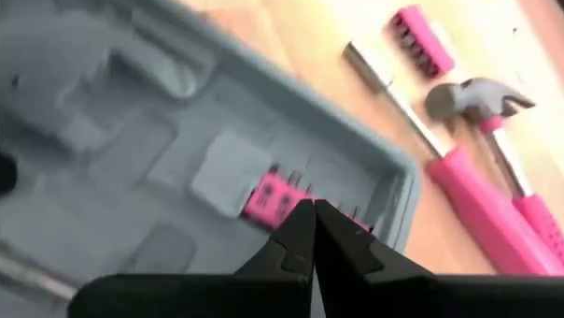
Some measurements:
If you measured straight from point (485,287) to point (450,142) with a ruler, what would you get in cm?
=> 17
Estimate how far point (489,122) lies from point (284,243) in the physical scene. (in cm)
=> 18
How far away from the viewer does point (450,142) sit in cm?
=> 18
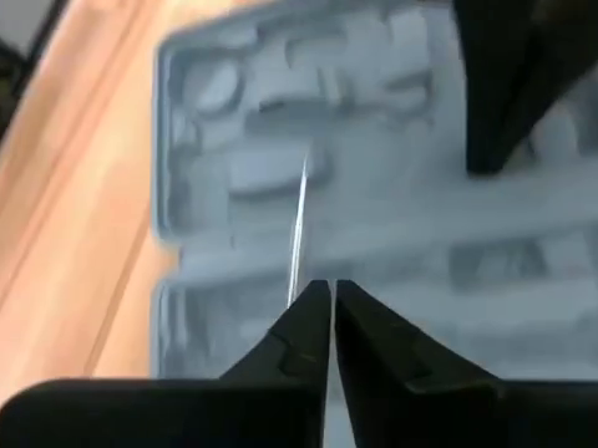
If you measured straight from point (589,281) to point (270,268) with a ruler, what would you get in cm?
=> 13
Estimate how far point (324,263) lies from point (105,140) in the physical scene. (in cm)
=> 16
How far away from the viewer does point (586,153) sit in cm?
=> 16
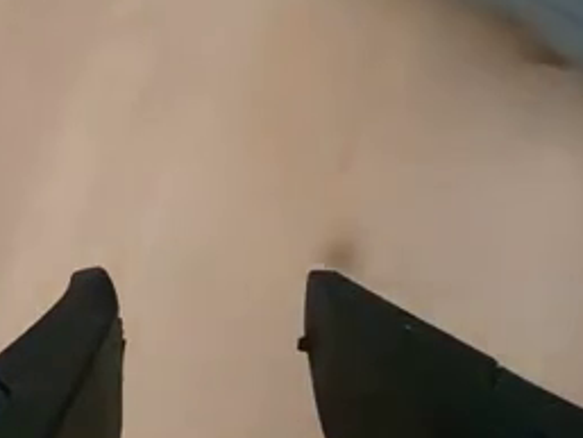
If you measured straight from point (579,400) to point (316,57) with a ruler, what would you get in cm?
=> 11
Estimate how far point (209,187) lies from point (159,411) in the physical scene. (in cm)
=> 6
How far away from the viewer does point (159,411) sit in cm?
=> 19
